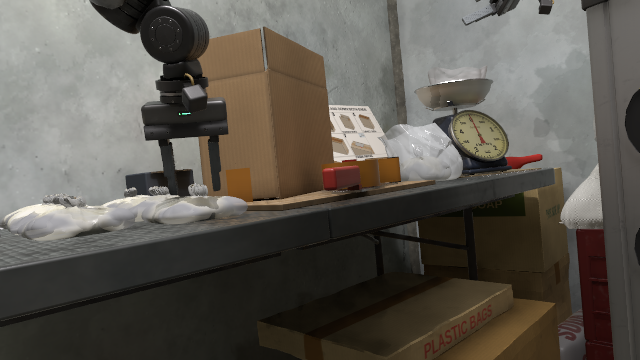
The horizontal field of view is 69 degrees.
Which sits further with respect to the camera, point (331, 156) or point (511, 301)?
point (511, 301)

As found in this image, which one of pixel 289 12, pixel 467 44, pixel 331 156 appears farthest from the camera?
pixel 467 44

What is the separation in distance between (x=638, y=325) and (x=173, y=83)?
0.55m

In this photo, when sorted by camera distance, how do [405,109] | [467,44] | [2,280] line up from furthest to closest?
[405,109], [467,44], [2,280]

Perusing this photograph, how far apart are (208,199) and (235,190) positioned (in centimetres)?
17.8

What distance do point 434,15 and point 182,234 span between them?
1.71 metres

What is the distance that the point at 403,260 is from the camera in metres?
2.00

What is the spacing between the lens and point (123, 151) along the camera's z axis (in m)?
1.20

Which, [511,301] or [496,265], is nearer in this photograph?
[511,301]

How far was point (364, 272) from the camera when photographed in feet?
5.97

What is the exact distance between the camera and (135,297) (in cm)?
120.3

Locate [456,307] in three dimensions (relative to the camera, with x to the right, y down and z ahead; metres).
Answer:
(0.291, 0.271, 0.984)

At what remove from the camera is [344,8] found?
1812mm

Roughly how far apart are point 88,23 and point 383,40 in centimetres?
119.7

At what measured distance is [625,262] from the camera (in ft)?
1.14

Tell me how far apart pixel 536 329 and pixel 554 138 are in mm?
903

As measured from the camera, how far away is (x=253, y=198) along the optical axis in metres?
0.81

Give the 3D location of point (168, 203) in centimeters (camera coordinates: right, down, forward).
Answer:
(-20.9, 3.2, 63.9)

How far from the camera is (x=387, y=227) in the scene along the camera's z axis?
88.0cm

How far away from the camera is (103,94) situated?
1172mm

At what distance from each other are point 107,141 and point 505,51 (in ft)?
4.68

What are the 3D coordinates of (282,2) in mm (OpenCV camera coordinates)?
(-129, -612, 1595)

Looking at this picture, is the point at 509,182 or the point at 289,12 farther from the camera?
the point at 289,12
